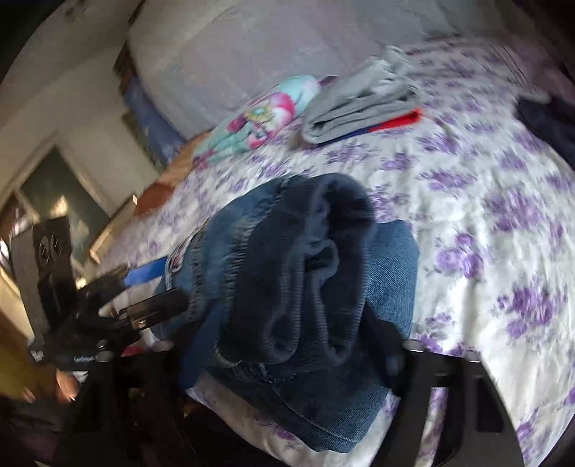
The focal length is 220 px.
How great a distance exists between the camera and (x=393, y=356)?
0.067m

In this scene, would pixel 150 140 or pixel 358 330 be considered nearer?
pixel 358 330

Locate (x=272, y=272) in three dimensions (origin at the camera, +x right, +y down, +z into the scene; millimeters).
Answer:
(-7, 12, 96)

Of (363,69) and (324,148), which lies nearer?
(363,69)

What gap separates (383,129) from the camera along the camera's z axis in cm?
32.5

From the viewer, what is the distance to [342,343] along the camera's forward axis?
0.088m

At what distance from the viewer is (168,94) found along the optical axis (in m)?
0.895

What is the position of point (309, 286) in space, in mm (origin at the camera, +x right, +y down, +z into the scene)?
(9, 18, 96)

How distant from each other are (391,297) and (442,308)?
0.052 meters

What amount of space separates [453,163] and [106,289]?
392mm

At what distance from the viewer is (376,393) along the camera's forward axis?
0.275 feet

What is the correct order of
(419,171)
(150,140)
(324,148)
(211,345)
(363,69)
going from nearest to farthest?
1. (211,345)
2. (419,171)
3. (363,69)
4. (324,148)
5. (150,140)

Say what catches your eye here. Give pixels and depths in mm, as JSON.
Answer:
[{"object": "ribbed waistband", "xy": [305, 269], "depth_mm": 99}]

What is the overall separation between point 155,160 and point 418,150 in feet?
6.267

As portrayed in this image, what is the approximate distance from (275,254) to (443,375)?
8.7cm

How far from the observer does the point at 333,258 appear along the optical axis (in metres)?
0.102

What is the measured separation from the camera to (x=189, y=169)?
0.842m

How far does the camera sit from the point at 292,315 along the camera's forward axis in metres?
0.089
